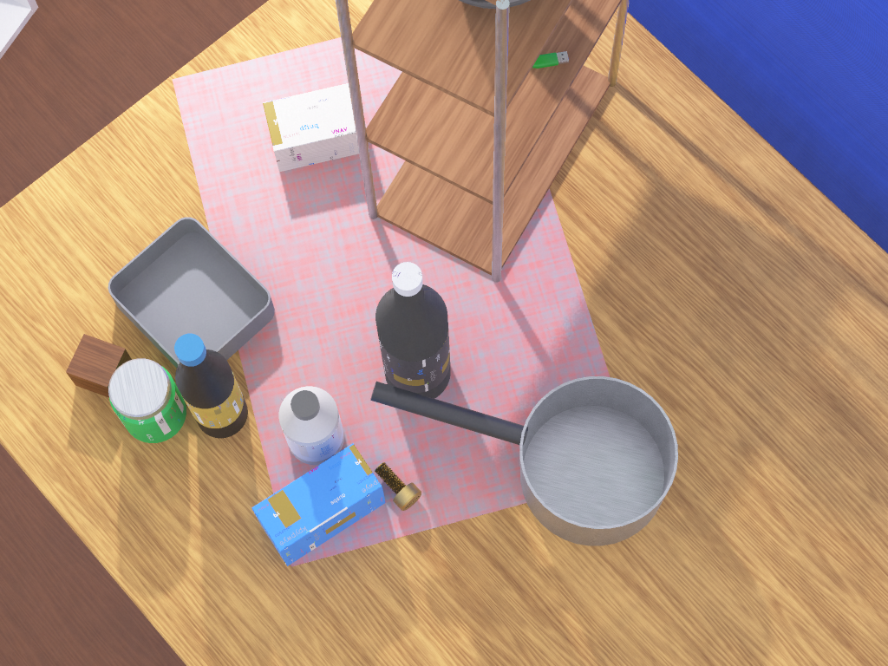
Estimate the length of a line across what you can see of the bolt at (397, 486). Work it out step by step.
True span: about 6.0 cm
Edges: (377, 466), (414, 503)
Apparent span = sqrt((414 - 377)^2 + (503 - 466)^2) = 52 px
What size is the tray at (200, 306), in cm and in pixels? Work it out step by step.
True span: about 16.5 cm
Edges: (144, 249), (240, 347)
Apparent span = sqrt((240 - 144)^2 + (347 - 249)^2) = 137 px
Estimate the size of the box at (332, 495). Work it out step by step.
True span: about 13.1 cm
Edges: (268, 537), (371, 471)
Apparent span = sqrt((371 - 268)^2 + (537 - 471)^2) = 122 px
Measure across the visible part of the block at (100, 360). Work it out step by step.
True span: about 5.7 cm
Edges: (87, 389), (109, 343)
Apparent span = sqrt((109 - 87)^2 + (389 - 343)^2) = 51 px
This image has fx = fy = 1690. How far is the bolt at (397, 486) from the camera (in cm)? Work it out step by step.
Distance from the camera = focal length * true span / apparent span = 1690 * 6.0 / 52 = 195.0 cm
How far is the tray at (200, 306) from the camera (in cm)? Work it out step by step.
Distance from the camera = focal length * true span / apparent span = 1690 * 16.5 / 137 = 203.5 cm
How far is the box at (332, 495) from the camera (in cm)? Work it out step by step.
Distance from the camera = focal length * true span / apparent span = 1690 * 13.1 / 122 = 181.5 cm
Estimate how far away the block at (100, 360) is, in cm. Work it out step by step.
Distance from the camera = focal length * true span / apparent span = 1690 * 5.7 / 51 = 188.9 cm
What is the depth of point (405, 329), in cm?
174.1
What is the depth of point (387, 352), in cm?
180.5
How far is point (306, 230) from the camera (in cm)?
201.4
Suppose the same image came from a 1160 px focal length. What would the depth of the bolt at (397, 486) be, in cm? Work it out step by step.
Distance from the camera = focal length * true span / apparent span = 1160 * 6.0 / 52 = 133.8 cm
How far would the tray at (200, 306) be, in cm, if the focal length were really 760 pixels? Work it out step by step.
Distance from the camera = focal length * true span / apparent span = 760 * 16.5 / 137 = 91.5 cm
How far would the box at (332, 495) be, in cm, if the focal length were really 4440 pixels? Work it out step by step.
Distance from the camera = focal length * true span / apparent span = 4440 * 13.1 / 122 = 476.8 cm
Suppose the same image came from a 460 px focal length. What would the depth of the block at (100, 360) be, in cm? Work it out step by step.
Distance from the camera = focal length * true span / apparent span = 460 * 5.7 / 51 = 51.4 cm
